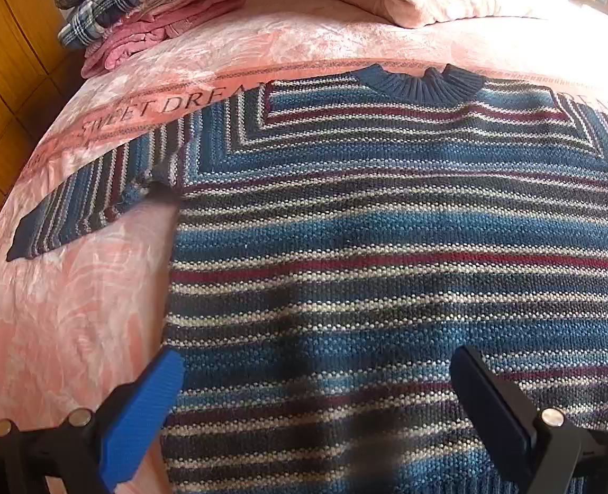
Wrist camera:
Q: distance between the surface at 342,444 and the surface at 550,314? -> approximately 0.193 m
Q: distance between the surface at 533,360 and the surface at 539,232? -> approximately 0.122 m
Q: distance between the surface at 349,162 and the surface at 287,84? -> approximately 0.172 m
